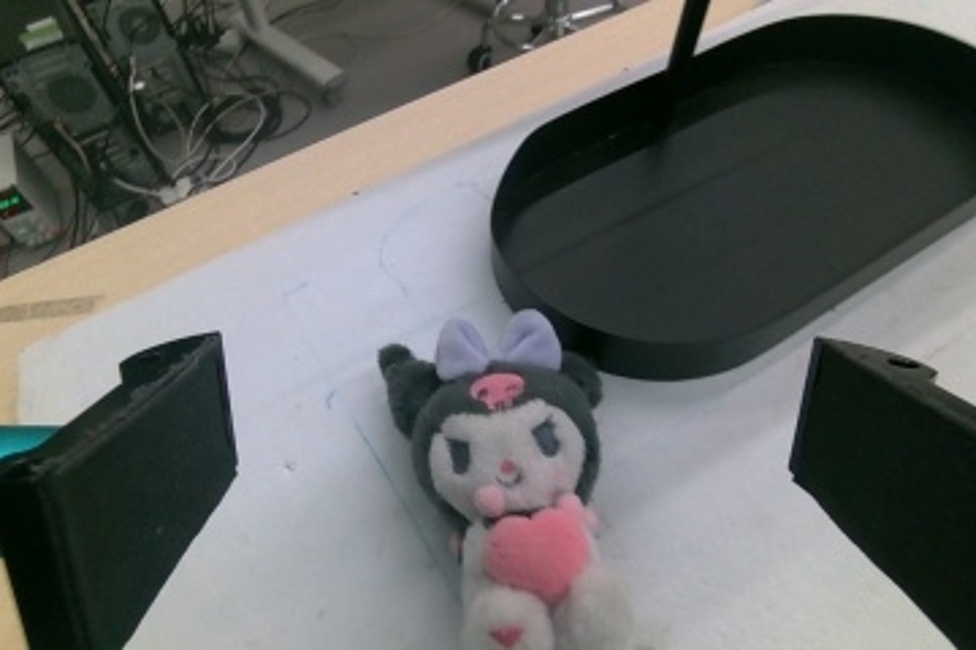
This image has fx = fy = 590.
Q1. From the camera's point of view, is the small plush doll or the pink heart located at x=538, y=545 farther away? Reply in plain English.
A1. Measured from the camera, the farther of the pink heart located at x=538, y=545 and the small plush doll is the small plush doll.

Q2. Straight-line distance, the pink heart located at x=538, y=545 to the black oval tray located at x=708, y=201, in cm? Reply in plain English.
A2. The vector from the pink heart located at x=538, y=545 to the black oval tray located at x=708, y=201 has a length of 22.3 cm.

Q3. Hey, how wide's the pink heart located at x=538, y=545, in cm? Reply in plain English.
A3. The pink heart located at x=538, y=545 has a width of 2.7 cm.

